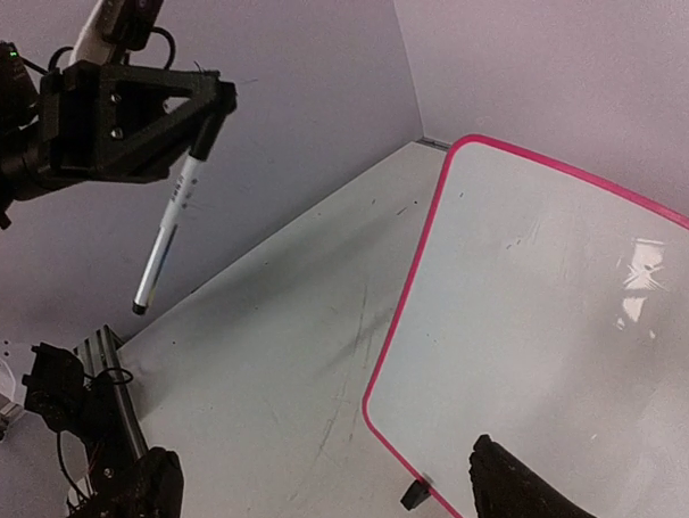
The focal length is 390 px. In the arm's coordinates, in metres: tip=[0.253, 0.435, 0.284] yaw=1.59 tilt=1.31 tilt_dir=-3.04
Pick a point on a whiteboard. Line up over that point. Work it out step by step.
Whiteboard: at (541, 335)
Going straight down, the gripper lands: below the picture
Gap right in the picture ≈ 0.108 m
Gap up in the picture ≈ 0.103 m
Picture right, in the arm's axes = (cos(yaw), sin(yaw)) = (cos(1.59), sin(1.59)) = (-0.019, 1.000)
Picture up, in the arm's axes = (-sin(yaw), cos(yaw)) = (-1.000, -0.019)
Move = gap right × picture right + gap up × picture up = 0.108 × (-0.019, 1.000) + 0.103 × (-1.000, -0.019) = (-0.105, 0.106) m
New position = tip + move = (0.253, 0.435) + (-0.105, 0.106) = (0.148, 0.541) m
Distance to move = √((-0.105)² + 0.106²) = 0.149 m
Already lined up (within 0.02 m)? 0.149 ≥ 0.02, so no
